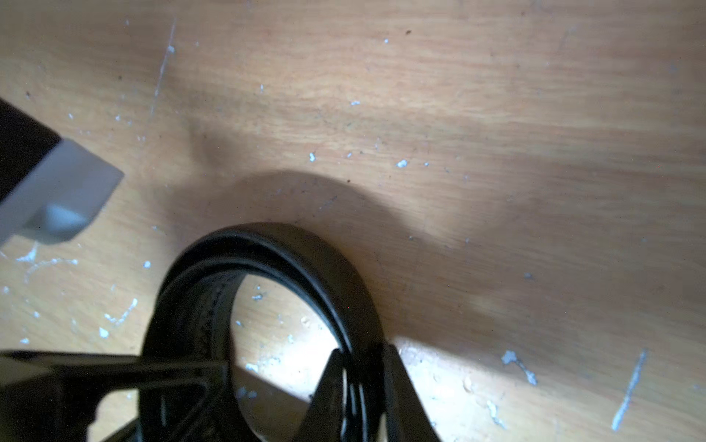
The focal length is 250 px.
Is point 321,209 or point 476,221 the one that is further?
point 321,209

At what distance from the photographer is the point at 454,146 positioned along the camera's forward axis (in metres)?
0.11

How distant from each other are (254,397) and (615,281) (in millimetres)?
183

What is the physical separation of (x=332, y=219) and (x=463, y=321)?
75mm

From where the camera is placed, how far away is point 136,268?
6.61 inches

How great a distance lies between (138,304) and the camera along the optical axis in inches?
6.63

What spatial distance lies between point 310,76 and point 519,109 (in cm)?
9.6

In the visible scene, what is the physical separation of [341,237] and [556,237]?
0.09m

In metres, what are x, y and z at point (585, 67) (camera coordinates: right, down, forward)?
(0.088, -0.054, 0.094)

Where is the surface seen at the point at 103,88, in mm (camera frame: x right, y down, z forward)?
(-172, -83, 168)

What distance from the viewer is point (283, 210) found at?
5.26 inches

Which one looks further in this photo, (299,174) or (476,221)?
(299,174)

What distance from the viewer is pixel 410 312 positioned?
0.384 feet

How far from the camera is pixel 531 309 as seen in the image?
10.3cm

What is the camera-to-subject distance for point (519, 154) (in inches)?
3.99

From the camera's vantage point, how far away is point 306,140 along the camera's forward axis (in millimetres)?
128

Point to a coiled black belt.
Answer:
(305, 260)
